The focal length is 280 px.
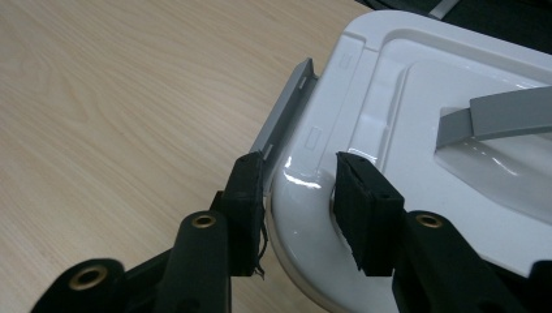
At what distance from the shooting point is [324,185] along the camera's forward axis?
0.107m

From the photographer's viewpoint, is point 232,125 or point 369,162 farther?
point 232,125

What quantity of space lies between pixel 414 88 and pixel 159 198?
0.682 feet

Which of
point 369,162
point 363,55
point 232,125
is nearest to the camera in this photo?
point 369,162

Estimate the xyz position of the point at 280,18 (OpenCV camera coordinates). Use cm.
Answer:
(0.7, -17.8, 36.7)

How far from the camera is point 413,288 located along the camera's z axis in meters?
0.064

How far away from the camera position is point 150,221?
0.229m

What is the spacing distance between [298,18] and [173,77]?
0.182 m

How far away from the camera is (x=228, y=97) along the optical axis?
0.976 feet

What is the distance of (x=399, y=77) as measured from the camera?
16.6 cm

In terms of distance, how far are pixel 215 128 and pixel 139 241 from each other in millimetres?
120

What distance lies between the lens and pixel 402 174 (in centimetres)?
12.5

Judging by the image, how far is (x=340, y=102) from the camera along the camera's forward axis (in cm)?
14.0

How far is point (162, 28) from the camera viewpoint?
34.2cm

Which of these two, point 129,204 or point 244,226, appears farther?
point 129,204

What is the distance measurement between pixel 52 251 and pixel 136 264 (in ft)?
0.211

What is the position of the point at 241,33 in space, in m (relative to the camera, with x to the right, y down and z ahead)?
(-0.042, -0.151, 0.348)
